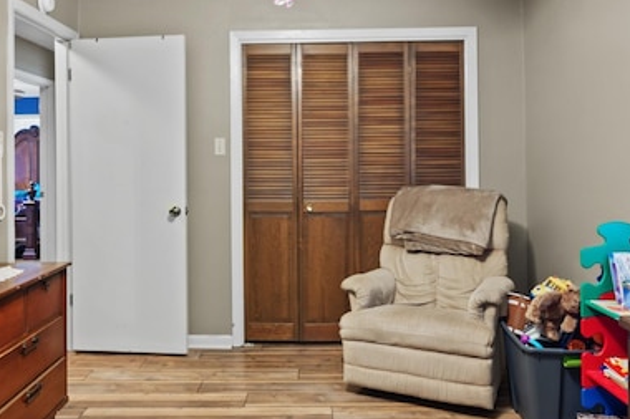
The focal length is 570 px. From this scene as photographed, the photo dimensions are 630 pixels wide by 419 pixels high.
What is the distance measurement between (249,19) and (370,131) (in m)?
1.13

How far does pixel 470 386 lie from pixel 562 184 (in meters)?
1.28

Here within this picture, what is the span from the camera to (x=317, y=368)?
355 centimetres

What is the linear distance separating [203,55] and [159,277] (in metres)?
1.52

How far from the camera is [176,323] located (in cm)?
377

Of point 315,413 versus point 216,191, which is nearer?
point 315,413

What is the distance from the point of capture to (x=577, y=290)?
275 centimetres

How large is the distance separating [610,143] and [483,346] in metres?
1.15

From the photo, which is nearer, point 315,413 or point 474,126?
point 315,413

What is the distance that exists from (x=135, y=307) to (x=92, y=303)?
29cm

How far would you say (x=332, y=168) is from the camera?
3883 mm

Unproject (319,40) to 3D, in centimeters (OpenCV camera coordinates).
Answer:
(3, -116, 377)

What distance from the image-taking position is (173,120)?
365 centimetres

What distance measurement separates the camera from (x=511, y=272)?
3.94m

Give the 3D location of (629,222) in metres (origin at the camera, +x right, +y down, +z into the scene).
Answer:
(1.41, 0.05, 2.64)

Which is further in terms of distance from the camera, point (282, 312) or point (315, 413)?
point (282, 312)

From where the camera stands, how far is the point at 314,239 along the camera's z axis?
155 inches

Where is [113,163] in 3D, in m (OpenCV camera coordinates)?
(-1.34, -0.31, 3.68)

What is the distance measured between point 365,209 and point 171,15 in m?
1.89

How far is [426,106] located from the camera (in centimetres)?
386

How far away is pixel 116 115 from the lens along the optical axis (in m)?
3.66
